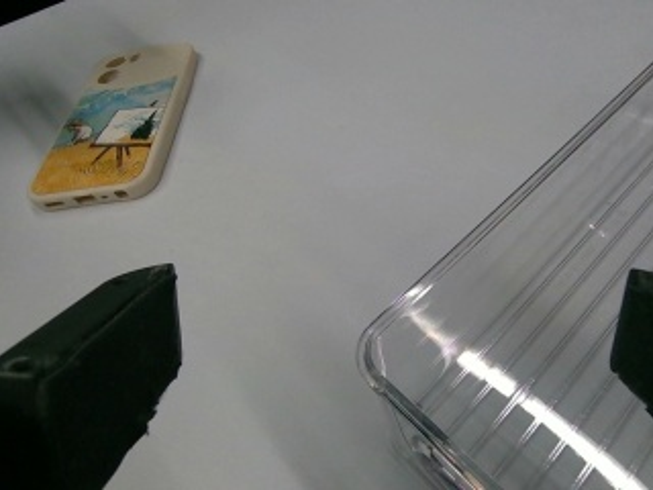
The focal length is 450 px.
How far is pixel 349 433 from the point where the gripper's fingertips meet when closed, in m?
0.09

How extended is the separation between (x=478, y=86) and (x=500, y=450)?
213 millimetres

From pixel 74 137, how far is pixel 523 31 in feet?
1.03

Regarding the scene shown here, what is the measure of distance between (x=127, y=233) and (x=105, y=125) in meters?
0.10

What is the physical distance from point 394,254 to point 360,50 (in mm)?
186

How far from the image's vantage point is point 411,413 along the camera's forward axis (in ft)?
0.34

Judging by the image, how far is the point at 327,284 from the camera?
0.21 m

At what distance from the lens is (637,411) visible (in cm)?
15.1

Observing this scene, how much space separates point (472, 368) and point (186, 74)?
29.1cm

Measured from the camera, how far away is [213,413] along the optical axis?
0.18 meters

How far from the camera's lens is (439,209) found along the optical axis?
0.728ft

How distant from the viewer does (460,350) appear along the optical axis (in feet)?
0.58

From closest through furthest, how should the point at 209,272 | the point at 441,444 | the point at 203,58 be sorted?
the point at 441,444
the point at 209,272
the point at 203,58

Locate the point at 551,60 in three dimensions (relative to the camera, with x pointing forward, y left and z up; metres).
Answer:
(0.276, -0.145, 0.119)

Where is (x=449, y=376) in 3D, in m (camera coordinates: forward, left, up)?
(0.171, -0.049, -0.052)

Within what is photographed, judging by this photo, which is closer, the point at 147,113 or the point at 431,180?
the point at 431,180

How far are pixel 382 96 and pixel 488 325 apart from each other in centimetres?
17.0

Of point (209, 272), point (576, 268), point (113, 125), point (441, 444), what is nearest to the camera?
point (441, 444)

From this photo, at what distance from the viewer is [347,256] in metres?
0.22

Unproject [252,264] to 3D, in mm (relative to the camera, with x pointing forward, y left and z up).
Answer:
(225, 37, -10)

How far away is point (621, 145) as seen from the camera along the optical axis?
0.22 m

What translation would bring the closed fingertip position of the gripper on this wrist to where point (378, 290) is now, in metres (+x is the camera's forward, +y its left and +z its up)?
(0.090, -0.009, -0.014)

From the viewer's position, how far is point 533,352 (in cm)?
17.0

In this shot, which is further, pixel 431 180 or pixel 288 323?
pixel 431 180

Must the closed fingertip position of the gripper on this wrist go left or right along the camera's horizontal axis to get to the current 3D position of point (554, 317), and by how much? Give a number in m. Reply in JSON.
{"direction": "right", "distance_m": 0.078}

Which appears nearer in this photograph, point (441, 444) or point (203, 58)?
point (441, 444)

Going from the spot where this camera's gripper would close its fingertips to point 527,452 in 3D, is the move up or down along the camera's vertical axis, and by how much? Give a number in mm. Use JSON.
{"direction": "down", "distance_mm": 66}
